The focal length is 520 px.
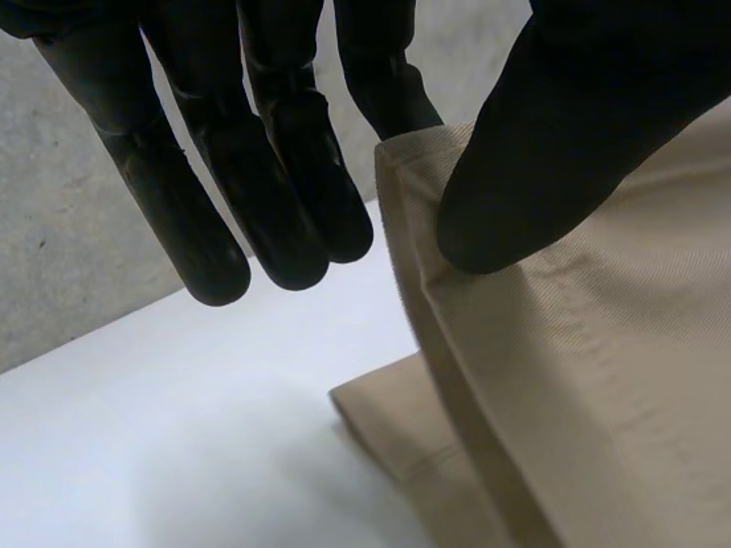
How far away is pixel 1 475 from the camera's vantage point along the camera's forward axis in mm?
357

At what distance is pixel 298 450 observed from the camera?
1.066ft

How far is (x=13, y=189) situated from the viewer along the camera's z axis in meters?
0.479

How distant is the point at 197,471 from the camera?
12.80 inches

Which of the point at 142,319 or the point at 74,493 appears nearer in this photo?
the point at 74,493

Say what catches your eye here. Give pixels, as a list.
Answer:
- shorts [645, 411]

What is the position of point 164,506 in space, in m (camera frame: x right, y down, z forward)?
(-0.122, 0.141, 0.306)

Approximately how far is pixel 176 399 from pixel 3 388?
0.201m

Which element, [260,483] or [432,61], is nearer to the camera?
[260,483]

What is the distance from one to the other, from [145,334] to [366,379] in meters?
0.250

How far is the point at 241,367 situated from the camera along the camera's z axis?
416 mm

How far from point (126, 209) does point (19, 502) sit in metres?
0.298

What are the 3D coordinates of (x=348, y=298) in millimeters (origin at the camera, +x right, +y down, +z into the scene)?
(-15, 23, 477)

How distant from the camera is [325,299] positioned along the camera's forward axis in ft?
1.584

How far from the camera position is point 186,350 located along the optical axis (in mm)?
454

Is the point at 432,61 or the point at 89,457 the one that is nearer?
the point at 89,457

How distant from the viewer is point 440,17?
0.694m

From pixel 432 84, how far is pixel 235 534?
0.603 m
